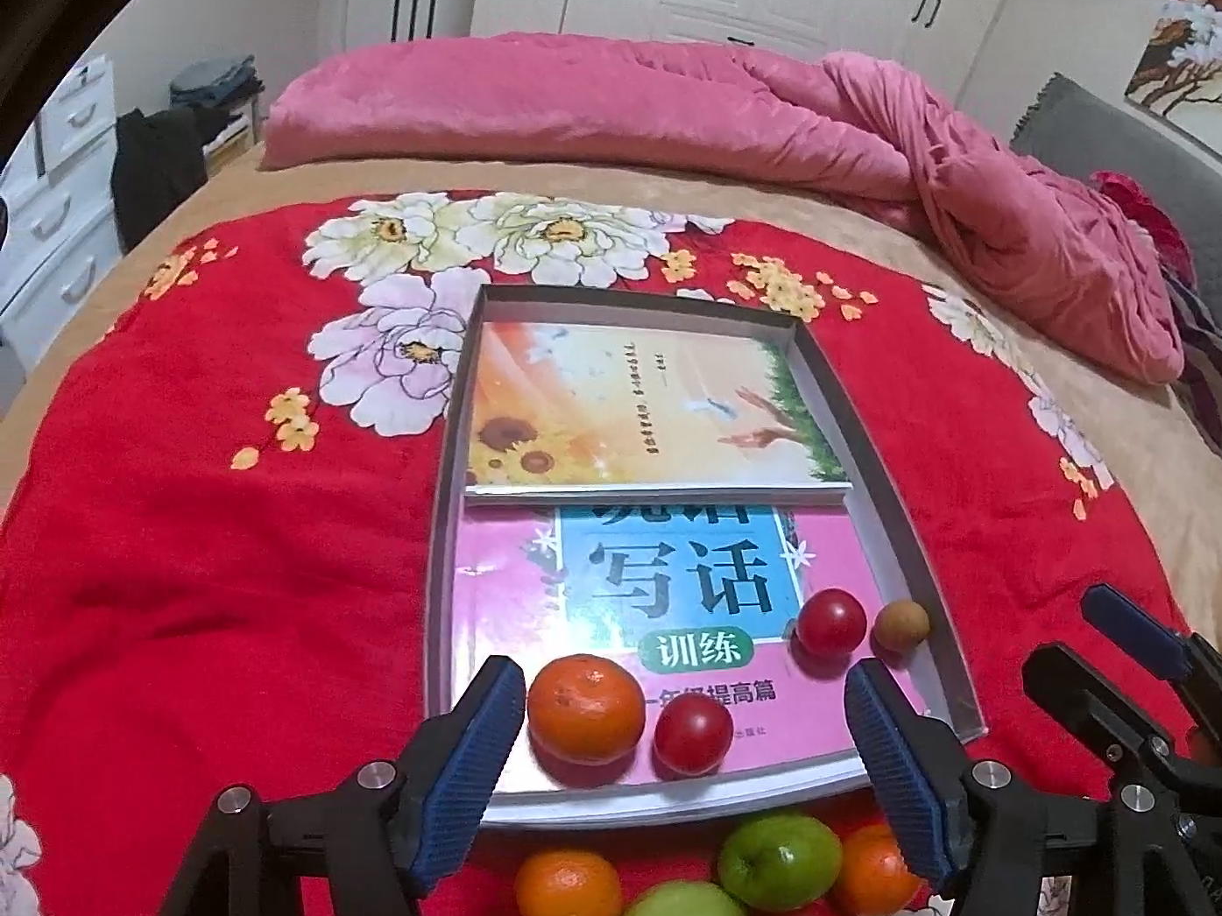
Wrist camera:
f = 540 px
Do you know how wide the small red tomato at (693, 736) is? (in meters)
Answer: 0.028 m
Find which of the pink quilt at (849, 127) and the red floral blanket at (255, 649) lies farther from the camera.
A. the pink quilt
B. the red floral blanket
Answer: A.
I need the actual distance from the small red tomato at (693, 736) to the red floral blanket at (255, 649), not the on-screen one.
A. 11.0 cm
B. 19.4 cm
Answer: B.
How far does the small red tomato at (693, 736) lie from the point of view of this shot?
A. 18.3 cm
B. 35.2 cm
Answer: A.
